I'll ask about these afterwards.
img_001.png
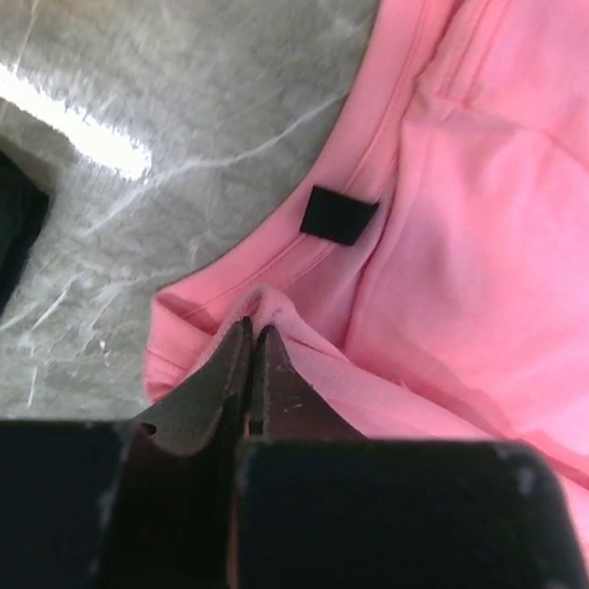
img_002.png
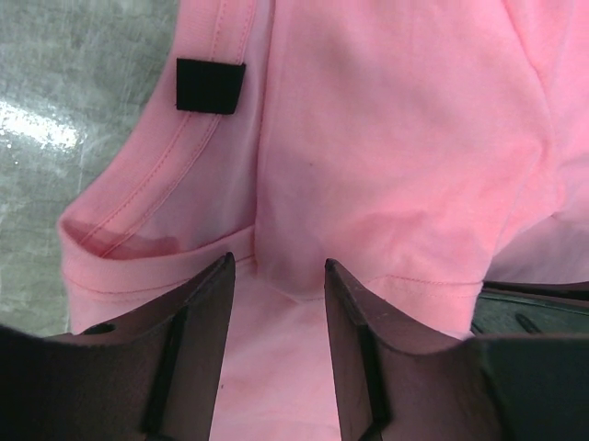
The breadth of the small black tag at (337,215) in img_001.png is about 0.021 meters.
